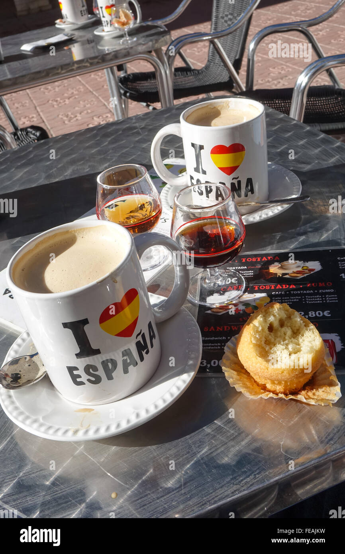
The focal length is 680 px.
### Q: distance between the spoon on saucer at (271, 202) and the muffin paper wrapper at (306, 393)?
22.2 centimeters

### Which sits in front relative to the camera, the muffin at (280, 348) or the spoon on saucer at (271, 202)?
The muffin

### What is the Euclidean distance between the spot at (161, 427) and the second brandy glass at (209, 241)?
16.2 centimeters

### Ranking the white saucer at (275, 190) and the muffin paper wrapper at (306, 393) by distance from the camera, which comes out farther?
The white saucer

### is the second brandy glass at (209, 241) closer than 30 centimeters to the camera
No

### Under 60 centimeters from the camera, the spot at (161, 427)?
Yes

